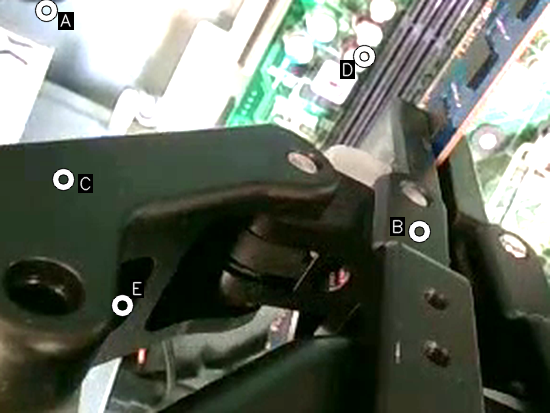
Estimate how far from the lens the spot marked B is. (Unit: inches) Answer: 4.5 in.
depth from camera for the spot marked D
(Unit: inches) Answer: 8.9 in.
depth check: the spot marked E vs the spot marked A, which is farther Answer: The spot marked A.
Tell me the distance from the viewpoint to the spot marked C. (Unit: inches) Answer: 3.4 in.
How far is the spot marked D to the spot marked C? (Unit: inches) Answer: 6.1 in.
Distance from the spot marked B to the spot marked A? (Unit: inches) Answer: 6.9 in.
